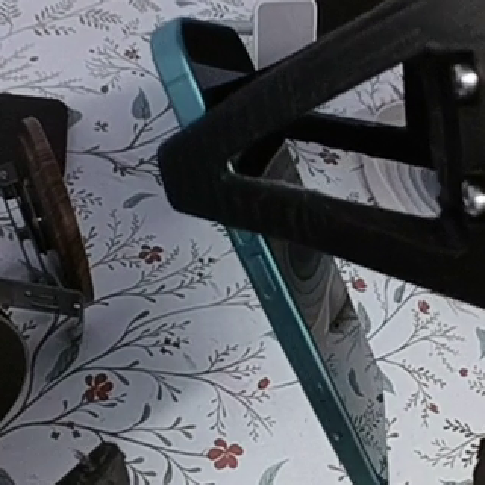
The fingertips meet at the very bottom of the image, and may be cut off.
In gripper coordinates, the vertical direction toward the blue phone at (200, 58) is up.
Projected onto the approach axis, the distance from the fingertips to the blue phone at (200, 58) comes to 54mm.
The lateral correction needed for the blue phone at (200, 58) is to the left.
